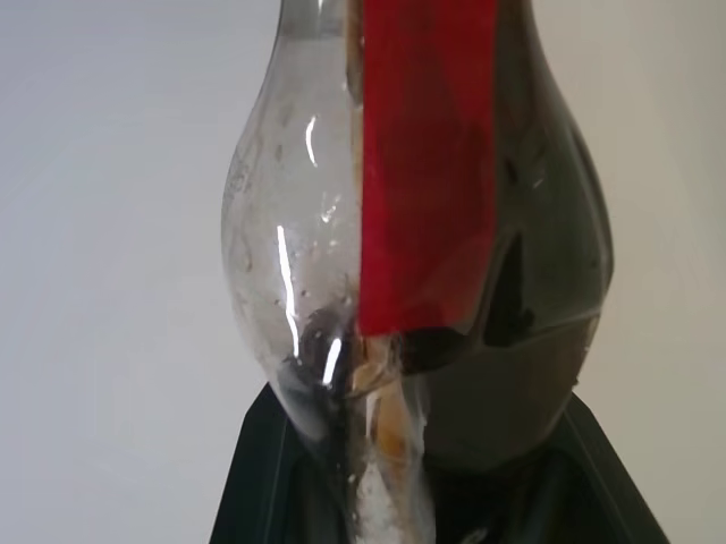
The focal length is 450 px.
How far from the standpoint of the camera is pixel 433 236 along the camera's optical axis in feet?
0.253

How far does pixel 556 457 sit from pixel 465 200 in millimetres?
45

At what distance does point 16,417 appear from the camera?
1.114 feet

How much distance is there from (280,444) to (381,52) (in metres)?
0.067

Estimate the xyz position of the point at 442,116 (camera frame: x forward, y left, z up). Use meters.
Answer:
(0.077, -0.014, 0.027)

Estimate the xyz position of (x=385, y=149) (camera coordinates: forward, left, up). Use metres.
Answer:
(0.078, -0.004, 0.022)

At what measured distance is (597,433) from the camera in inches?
2.77

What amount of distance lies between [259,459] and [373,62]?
68mm

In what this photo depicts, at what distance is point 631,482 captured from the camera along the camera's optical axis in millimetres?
64

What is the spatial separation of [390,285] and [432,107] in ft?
0.105

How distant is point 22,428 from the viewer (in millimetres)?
338

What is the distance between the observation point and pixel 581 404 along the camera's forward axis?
0.249 ft

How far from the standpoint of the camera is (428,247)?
7.7cm

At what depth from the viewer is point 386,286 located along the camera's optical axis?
7.7 cm

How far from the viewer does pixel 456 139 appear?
0.255 ft

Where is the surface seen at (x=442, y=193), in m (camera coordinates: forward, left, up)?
(0.077, -0.014, 0.014)
